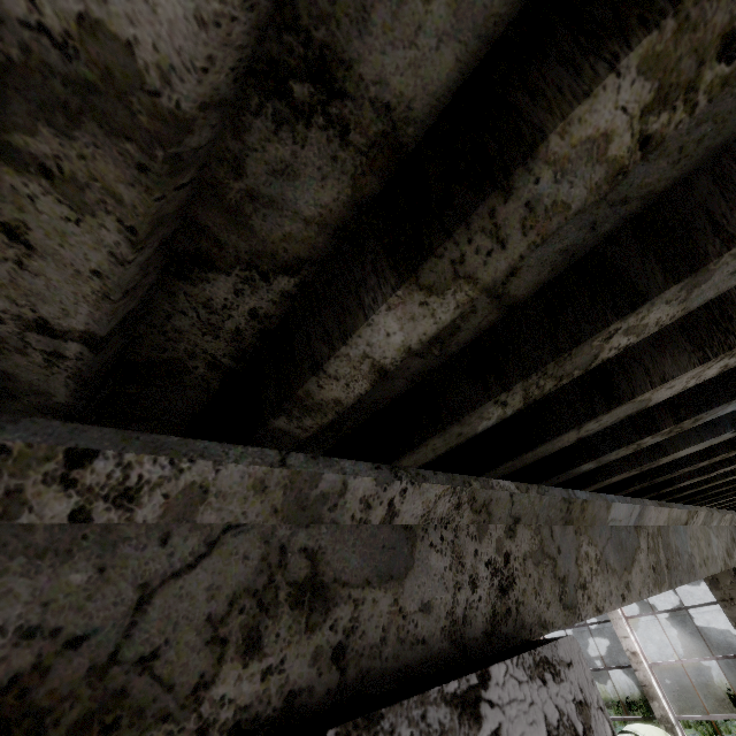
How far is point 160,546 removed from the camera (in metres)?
0.55

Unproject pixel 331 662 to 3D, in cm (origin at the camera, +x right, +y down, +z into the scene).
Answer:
(-7, 55, 68)

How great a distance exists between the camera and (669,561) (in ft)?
6.63

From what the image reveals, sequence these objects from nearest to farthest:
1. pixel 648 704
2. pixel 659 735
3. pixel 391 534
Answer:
pixel 391 534
pixel 659 735
pixel 648 704

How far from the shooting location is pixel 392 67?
1.71 ft

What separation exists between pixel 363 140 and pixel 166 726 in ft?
2.98

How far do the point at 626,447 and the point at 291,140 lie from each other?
1845 mm

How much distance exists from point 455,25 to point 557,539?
4.75 ft

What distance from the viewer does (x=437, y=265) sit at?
609 millimetres

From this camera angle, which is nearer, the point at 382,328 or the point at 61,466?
the point at 61,466

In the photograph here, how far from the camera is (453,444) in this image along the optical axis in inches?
49.4

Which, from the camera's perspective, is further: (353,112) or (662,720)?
(662,720)

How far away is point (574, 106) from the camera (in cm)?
45

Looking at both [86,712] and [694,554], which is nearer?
[86,712]

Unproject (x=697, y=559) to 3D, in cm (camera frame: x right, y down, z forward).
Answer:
(213, 124, 238)

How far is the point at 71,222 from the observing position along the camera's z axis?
449 mm

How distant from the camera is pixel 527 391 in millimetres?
1039

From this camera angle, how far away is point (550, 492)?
1.26 meters

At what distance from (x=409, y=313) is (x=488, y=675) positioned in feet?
2.47

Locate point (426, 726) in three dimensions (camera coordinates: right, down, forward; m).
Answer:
(0.10, 0.60, 0.62)

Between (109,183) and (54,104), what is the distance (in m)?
0.08

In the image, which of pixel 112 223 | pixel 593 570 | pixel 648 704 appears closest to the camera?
pixel 112 223

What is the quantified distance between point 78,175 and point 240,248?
30cm
